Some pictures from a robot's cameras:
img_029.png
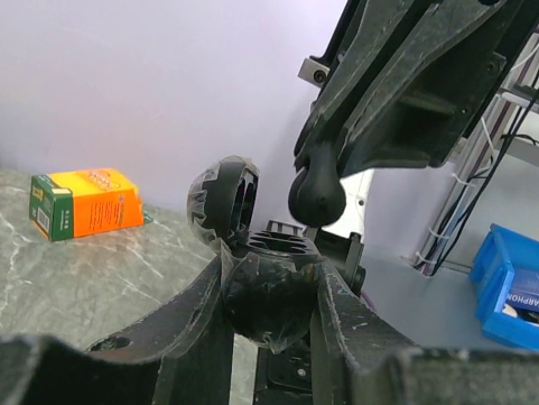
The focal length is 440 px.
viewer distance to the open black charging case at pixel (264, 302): 0.106 m
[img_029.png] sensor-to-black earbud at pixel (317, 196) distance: 0.114 m
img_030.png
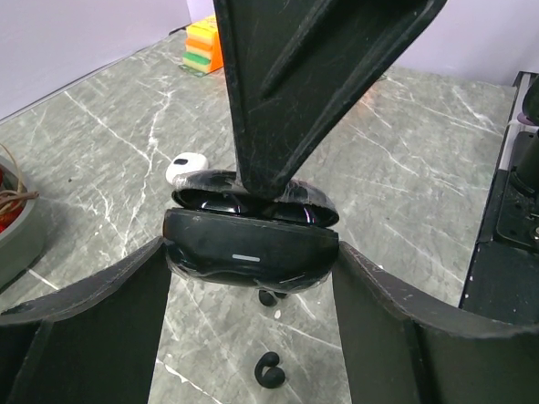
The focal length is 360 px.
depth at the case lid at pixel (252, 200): 0.130 m
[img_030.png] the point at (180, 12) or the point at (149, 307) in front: The point at (149, 307)
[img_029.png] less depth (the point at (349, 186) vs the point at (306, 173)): The point at (306, 173)
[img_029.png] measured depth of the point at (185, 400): 0.074 m
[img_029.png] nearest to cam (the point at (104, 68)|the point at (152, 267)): The point at (152, 267)
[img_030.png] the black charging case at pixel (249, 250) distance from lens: 0.125 m
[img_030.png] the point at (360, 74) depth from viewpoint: 0.105 m
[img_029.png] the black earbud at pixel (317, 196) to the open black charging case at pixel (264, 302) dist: 0.030 m
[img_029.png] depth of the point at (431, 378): 0.033 m
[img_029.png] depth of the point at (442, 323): 0.660 m
